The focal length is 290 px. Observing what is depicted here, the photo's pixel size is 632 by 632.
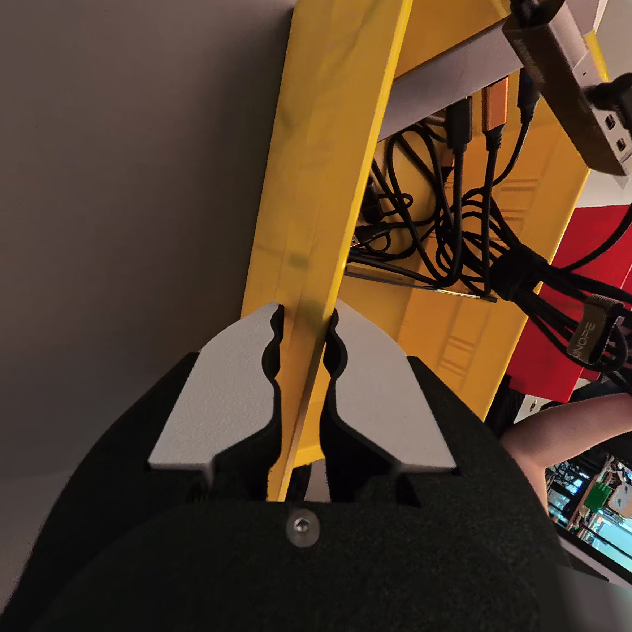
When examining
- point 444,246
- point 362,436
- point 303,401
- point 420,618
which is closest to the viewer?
point 420,618

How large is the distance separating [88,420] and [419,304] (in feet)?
0.91

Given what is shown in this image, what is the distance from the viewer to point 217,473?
61 millimetres

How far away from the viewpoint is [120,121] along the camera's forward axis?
0.446 ft

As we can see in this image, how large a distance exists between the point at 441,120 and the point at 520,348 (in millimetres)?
401

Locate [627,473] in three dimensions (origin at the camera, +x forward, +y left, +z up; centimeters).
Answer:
(383.6, -400.8, -203.5)

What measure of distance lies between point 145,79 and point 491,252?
0.832ft

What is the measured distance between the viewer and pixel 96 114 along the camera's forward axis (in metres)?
0.13

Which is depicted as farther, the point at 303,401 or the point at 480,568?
the point at 303,401

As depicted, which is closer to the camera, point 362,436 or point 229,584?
point 229,584

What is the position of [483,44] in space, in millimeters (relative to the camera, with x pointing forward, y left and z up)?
(145, -80, 130)

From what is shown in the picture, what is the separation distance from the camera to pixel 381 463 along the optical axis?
0.06 m

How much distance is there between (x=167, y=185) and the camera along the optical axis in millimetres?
155

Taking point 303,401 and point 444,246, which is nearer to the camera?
point 303,401

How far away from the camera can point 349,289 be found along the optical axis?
247mm

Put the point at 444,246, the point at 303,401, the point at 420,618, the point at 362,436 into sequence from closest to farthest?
the point at 420,618
the point at 362,436
the point at 303,401
the point at 444,246

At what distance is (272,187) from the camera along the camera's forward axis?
168 mm

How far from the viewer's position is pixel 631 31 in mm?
417

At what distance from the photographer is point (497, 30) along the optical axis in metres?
0.14

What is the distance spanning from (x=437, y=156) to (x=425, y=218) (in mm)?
48

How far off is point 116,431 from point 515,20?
0.20 m

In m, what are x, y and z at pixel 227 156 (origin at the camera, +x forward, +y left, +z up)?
(0.168, 0.051, 0.091)

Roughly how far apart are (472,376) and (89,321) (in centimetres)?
28.2
